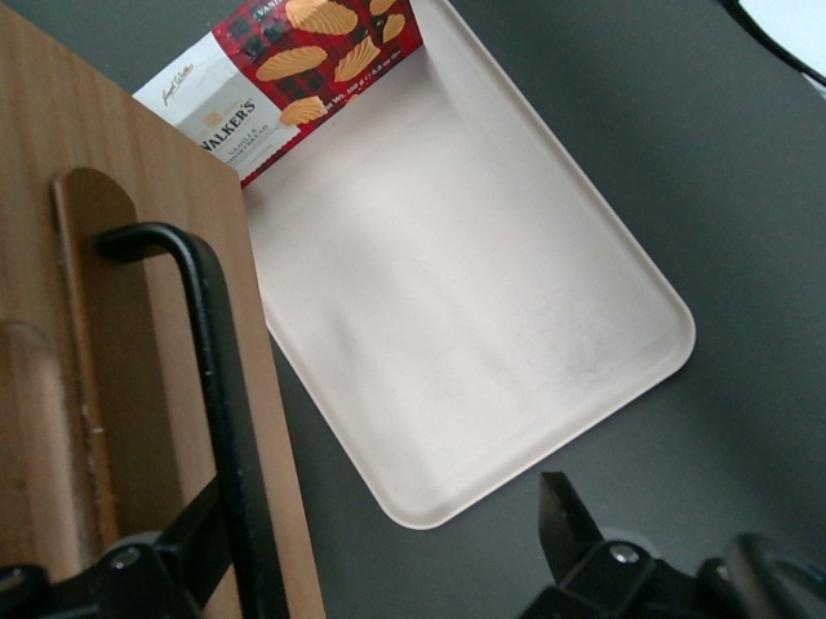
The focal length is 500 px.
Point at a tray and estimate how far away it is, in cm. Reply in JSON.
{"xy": [466, 310], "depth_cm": 38.8}
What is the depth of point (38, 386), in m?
0.121
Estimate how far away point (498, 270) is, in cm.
38.5
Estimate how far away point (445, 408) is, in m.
0.387
